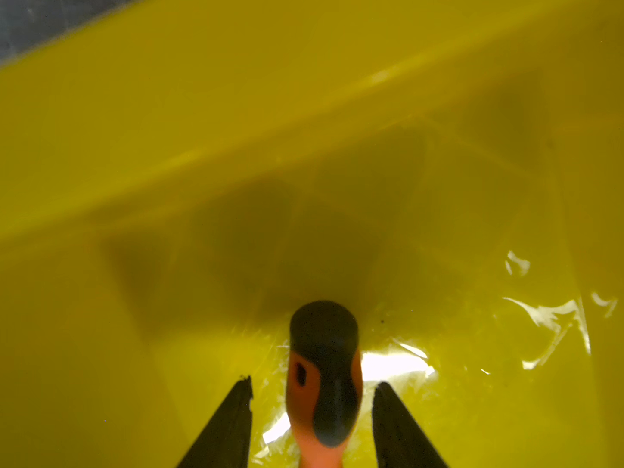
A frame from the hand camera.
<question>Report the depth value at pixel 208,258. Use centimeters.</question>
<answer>It's about 11 cm away.</answer>
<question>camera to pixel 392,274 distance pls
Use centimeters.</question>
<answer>About 11 cm.</answer>
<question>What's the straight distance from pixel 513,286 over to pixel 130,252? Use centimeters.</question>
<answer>I'd say 14 cm.</answer>
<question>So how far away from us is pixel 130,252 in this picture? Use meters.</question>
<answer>Looks like 0.11 m.</answer>
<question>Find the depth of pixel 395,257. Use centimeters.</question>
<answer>Approximately 10 cm.</answer>
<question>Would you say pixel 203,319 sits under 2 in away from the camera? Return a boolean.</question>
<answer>false</answer>
